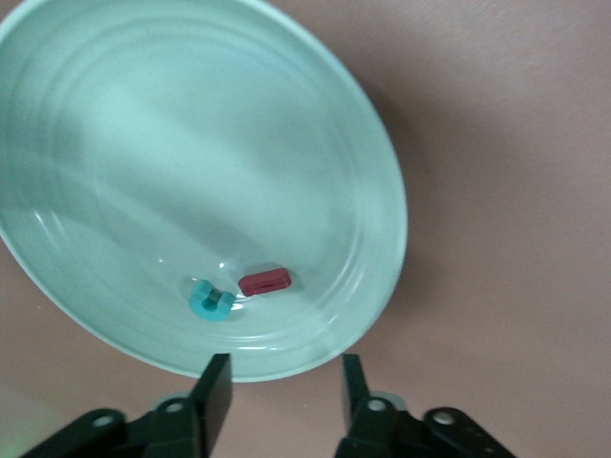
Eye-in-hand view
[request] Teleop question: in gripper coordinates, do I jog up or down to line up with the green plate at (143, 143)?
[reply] up
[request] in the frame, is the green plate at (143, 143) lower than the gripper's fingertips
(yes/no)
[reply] no
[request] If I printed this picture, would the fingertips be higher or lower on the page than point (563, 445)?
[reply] higher
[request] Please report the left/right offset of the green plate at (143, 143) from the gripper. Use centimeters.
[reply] left: 6.8
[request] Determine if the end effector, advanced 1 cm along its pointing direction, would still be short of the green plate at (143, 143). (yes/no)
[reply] yes
